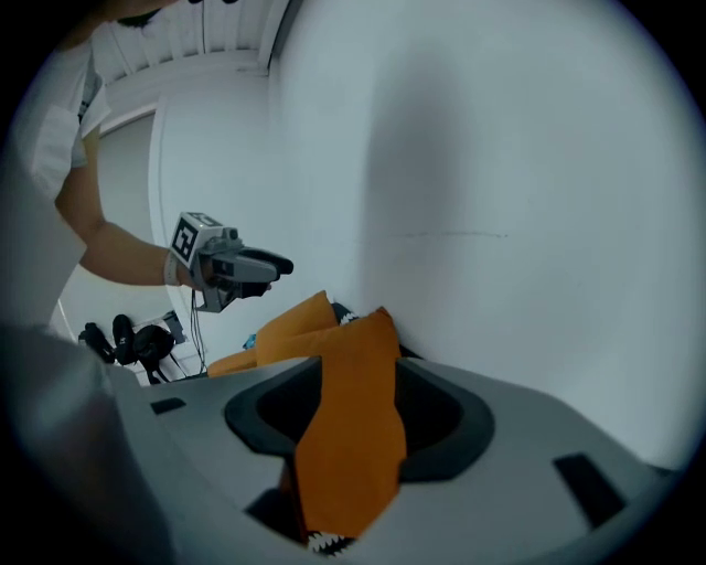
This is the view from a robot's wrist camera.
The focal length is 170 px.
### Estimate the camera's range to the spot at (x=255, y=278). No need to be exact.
0.21 m

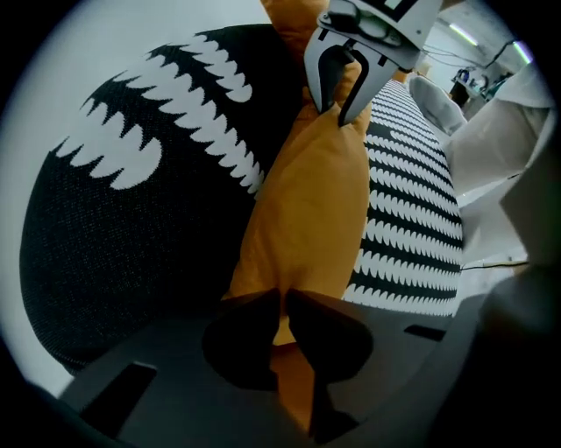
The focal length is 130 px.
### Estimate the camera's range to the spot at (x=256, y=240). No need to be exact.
0.12 m

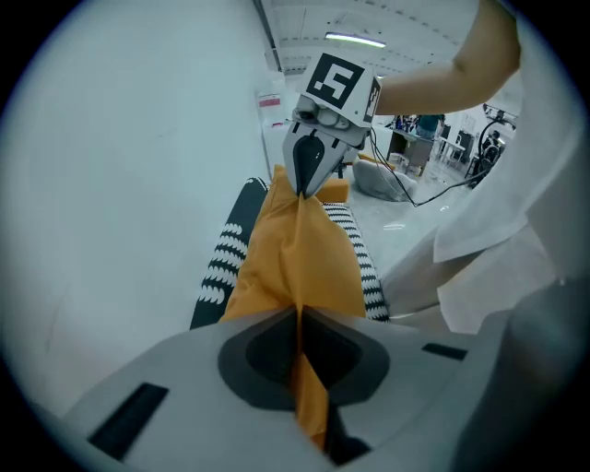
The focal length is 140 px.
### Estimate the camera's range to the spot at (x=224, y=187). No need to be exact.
0.53 m

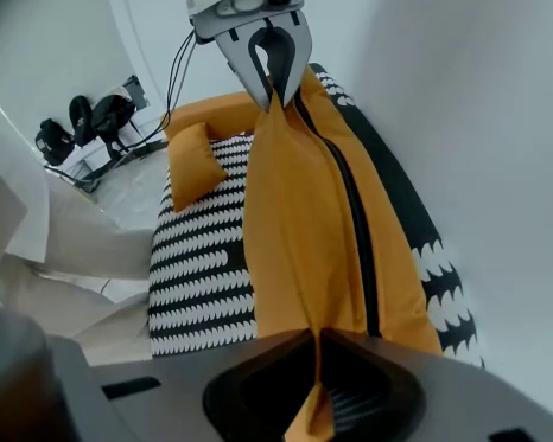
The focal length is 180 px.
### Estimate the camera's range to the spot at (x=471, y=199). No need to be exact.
0.13 m

